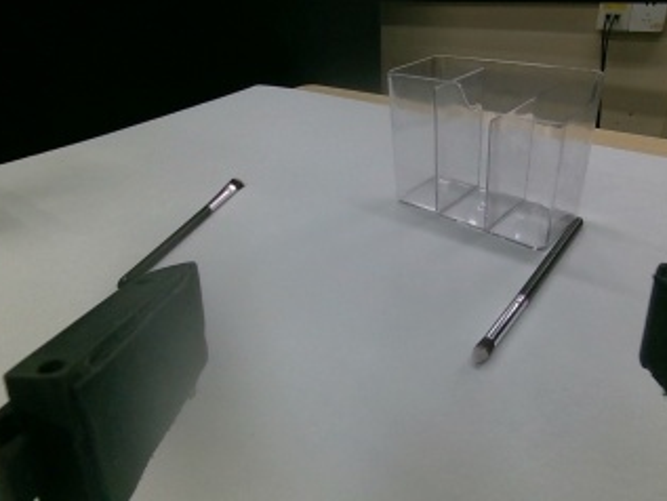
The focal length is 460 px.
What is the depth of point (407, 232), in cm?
32.7
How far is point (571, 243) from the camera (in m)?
0.30
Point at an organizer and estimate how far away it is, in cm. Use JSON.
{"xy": [491, 116], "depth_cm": 27.2}
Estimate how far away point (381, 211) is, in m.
0.36
